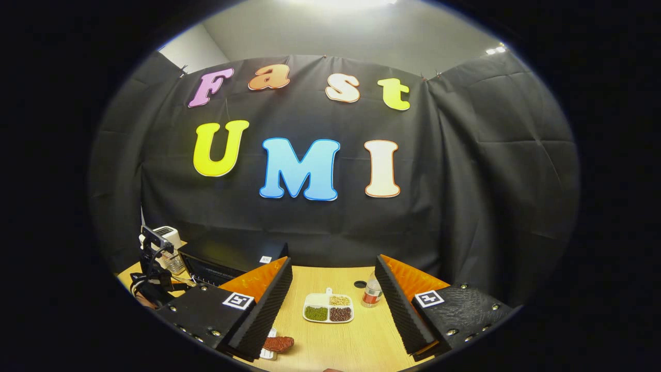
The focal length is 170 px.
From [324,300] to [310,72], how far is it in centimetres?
113.0

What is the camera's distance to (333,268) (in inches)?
24.85

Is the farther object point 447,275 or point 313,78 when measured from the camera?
point 313,78

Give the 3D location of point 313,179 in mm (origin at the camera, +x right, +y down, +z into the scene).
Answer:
(-76, -47, 683)

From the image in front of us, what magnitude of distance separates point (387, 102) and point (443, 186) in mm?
571

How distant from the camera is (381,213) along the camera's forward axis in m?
0.703

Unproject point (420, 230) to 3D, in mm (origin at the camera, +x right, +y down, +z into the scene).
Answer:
(431, 224, 700)

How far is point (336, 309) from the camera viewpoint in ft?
1.213

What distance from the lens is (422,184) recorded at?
72.0 cm

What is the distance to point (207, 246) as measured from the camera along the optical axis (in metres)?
0.403

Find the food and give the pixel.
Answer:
(278, 343)

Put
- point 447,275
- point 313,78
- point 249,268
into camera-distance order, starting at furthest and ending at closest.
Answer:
1. point 313,78
2. point 447,275
3. point 249,268

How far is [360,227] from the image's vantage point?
694 mm

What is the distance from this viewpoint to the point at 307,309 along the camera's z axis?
0.368 meters

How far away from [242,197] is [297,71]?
77.5 centimetres

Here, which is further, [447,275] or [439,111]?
[439,111]

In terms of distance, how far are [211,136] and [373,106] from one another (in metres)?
0.819

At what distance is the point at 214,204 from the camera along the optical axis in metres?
0.633
